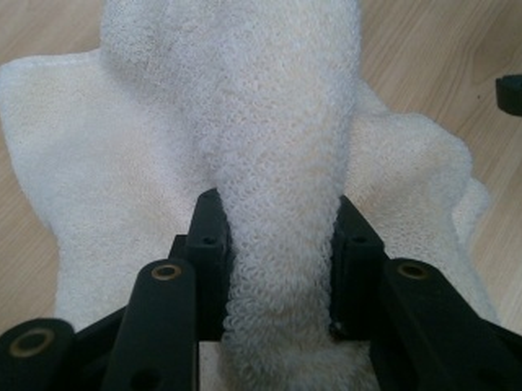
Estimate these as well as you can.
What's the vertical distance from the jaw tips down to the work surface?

0.091 m.

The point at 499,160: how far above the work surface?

0.000 m.

